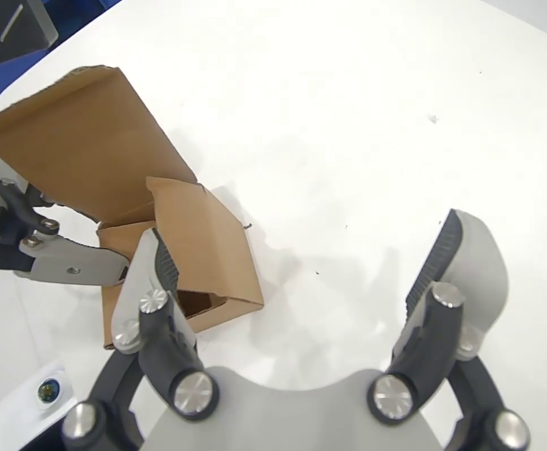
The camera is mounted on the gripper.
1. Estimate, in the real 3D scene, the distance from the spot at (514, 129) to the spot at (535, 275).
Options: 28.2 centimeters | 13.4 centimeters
13.4 centimeters
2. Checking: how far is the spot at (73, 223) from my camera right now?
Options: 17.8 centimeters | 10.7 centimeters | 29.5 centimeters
29.5 centimeters
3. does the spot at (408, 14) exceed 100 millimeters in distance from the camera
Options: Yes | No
Yes
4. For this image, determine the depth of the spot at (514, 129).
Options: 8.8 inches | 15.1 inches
8.8 inches
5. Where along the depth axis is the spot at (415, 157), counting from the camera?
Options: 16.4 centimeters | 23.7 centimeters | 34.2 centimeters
23.7 centimeters
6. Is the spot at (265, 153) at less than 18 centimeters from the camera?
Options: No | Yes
No
